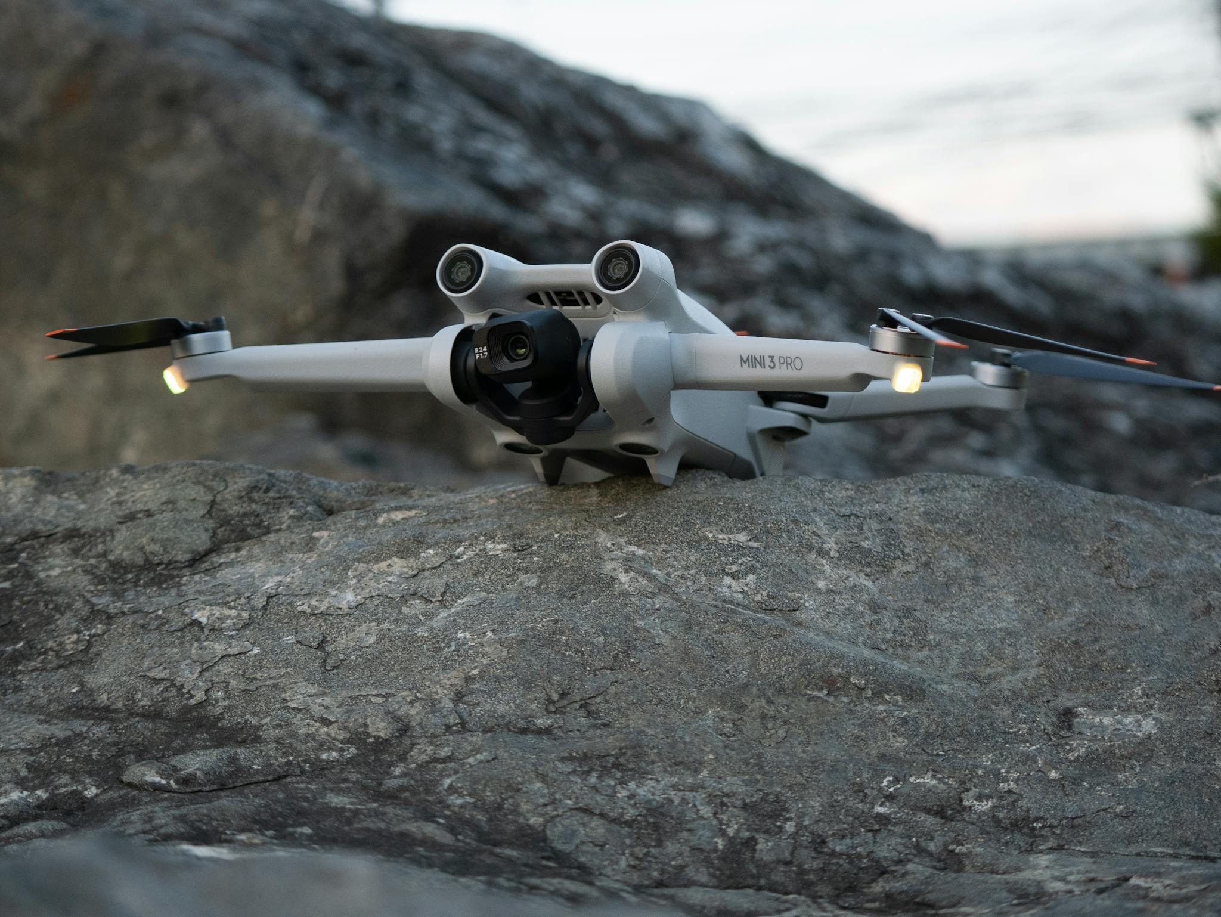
What would you say the width of the black camera housing @ x=529, y=364 is? Answer in a sentence.
Answer: It measures about 45 mm.
How long is the vent grille at its longest point? Answer in a sentence.
Answer: I'd put the vent grille at 22 mm.
The vent grille @ x=566, y=298 is how far from the black camera housing @ x=529, y=364? Answer in a sentence.
Answer: It comes to 40 mm.
How long is it, the drone camera? Tell me briefly.
Answer: Roughly 30 mm at its longest.
